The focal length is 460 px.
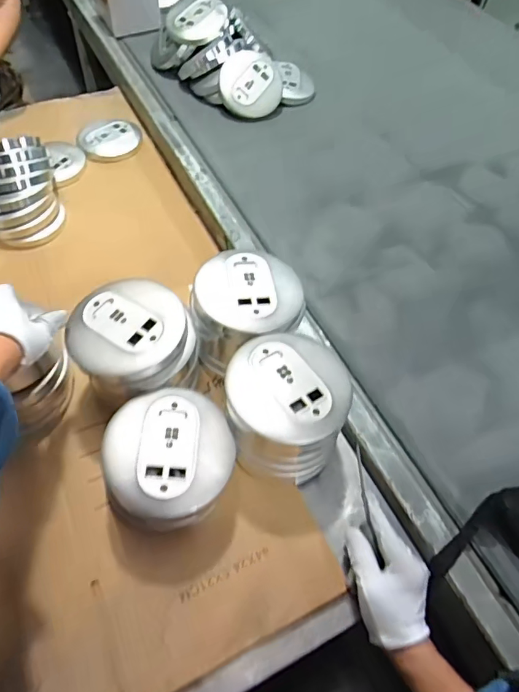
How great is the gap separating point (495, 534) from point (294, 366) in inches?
11.53

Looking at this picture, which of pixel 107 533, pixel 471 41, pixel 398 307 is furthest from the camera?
pixel 471 41

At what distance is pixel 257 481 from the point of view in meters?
0.53

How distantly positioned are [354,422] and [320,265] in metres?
0.26

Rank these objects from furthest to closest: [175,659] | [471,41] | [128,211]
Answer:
[471,41]
[128,211]
[175,659]

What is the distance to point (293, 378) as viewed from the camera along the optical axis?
47.8 cm

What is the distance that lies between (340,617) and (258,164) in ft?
2.29

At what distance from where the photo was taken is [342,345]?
0.64 meters

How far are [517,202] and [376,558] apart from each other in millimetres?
655

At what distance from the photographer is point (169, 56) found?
92.5cm

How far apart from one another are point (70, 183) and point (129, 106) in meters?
0.26

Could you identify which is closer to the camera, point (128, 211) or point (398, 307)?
point (398, 307)

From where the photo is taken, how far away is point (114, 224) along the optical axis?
78.5 cm

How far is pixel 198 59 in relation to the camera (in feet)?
2.96

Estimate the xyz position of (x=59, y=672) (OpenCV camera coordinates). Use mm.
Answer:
(-186, 304, 413)

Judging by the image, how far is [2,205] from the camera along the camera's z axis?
728 mm

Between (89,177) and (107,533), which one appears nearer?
(107,533)

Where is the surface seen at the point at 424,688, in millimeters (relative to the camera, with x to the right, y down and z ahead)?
(144, 301, 408)

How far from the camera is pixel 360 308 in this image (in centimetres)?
66.5

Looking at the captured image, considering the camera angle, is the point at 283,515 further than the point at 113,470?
Yes

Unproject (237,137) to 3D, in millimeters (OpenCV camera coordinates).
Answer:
(-43, -389, 851)

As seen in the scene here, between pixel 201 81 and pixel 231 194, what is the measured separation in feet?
0.97

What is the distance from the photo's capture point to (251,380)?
1.548 ft
